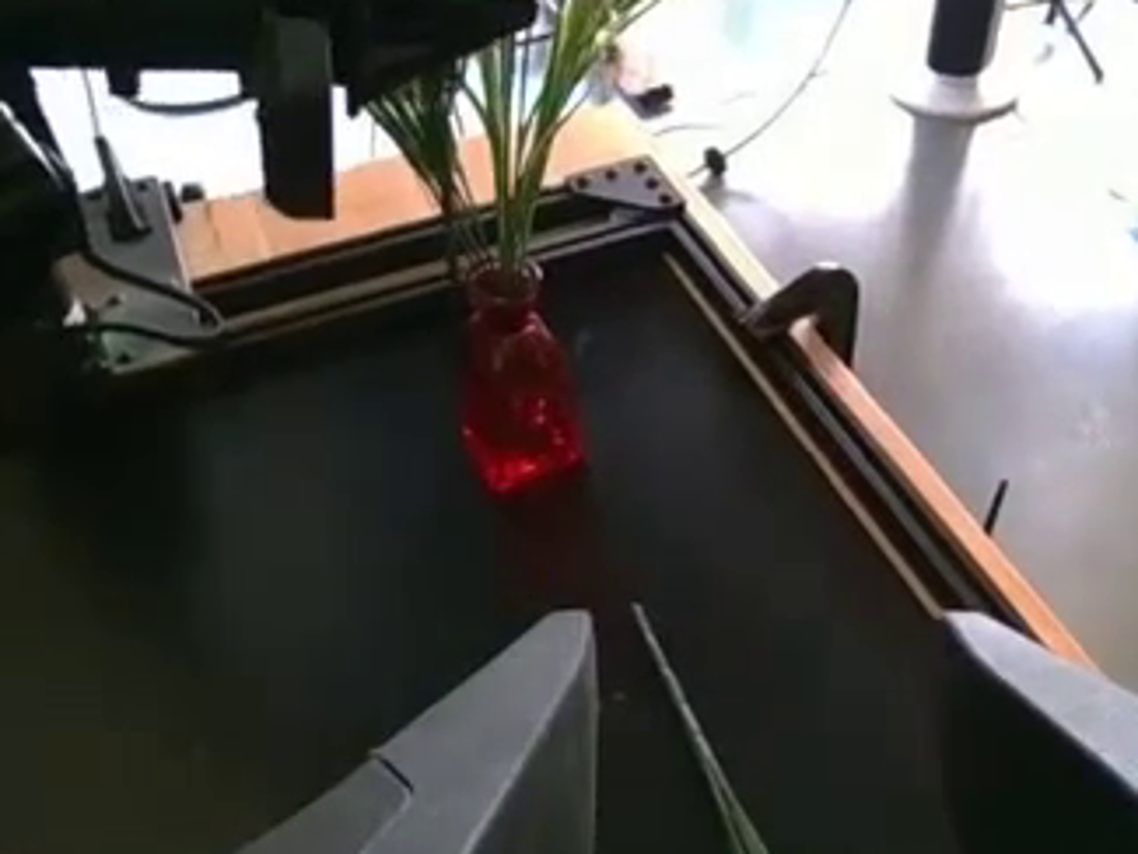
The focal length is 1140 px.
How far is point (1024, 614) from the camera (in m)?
0.509
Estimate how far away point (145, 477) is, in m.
0.587
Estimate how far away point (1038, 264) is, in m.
2.147
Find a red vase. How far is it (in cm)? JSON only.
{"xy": [516, 418], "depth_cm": 56.0}
